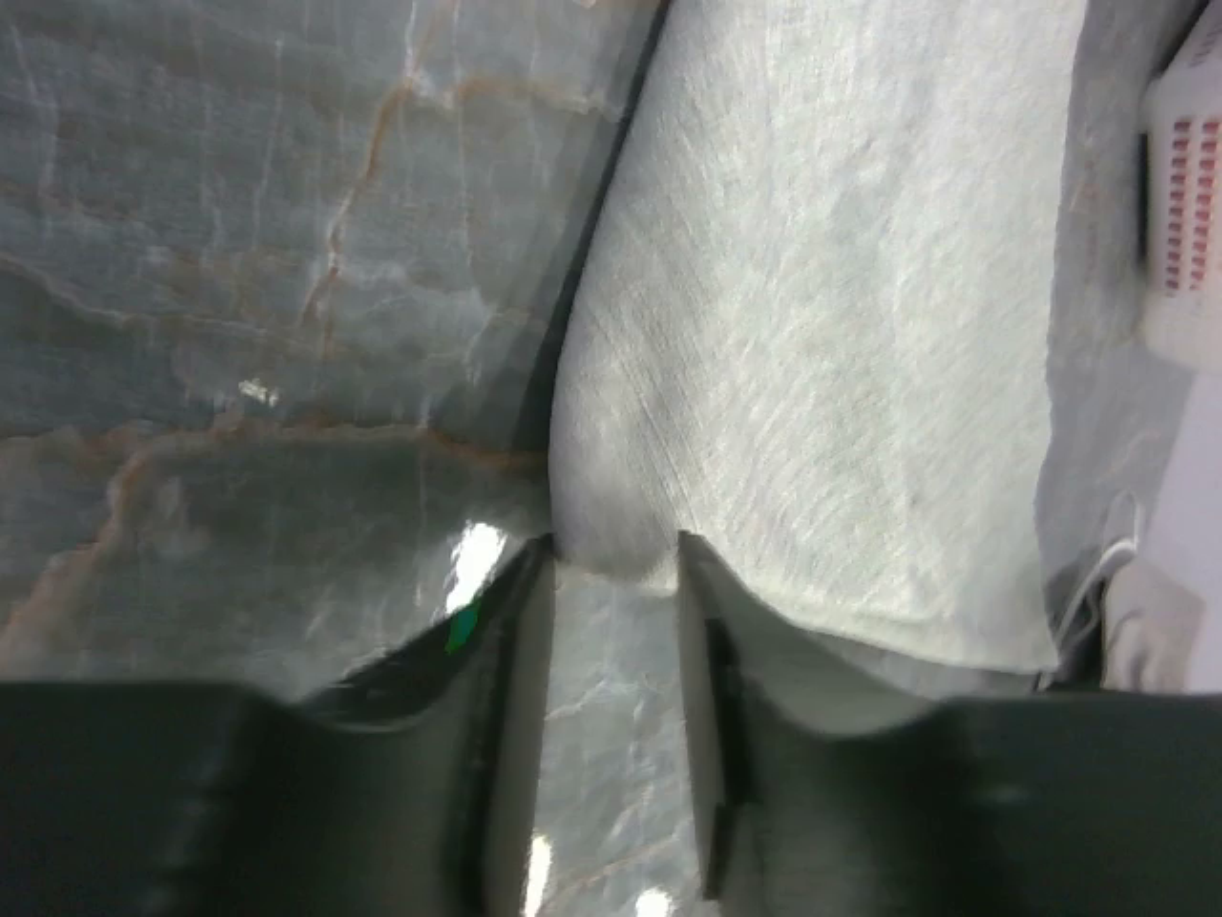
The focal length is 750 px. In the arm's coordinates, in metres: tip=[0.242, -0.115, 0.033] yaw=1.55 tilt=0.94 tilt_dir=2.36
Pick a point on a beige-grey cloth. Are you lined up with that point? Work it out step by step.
Beige-grey cloth: pixel (804, 358)
Spot straight below the gripper: (606, 552)
Gap right in the image ≈ 0.084 m
Gap up in the image ≈ 0.031 m
Image right, in the arm's axes = (cos(yaw), sin(yaw)) = (cos(1.55), sin(1.55)) = (0.021, 1.000)
Image up, in the arm's axes = (-sin(yaw), cos(yaw)) = (-1.000, 0.021)
Move = gap right × image right + gap up × image up = 0.084 × (0.021, 1.000) + 0.031 × (-1.000, 0.021) = (-0.029, 0.085) m
New position = tip + move = (0.242, -0.115) + (-0.029, 0.085) = (0.213, -0.030) m
Distance to move = √((-0.029)² + 0.085²) = 0.090 m
Lined up (within 0.02 m)? 0.090 ≥ 0.02, so no
